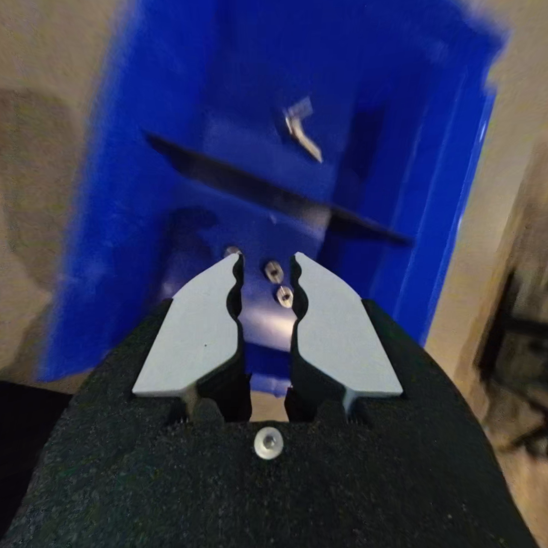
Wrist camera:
Input: What's the camera's distance to the blue bin located at <137, 207>? No need to be exact.
Output: 16 centimetres
Input: What depth would a depth sensor at the camera report for the point at <85, 279>? No need to be exact.
Output: 12 centimetres
Input: Does the point at <295, 19> lie beyond 8.3 centimetres of the camera? Reply YES or NO.
Output: YES
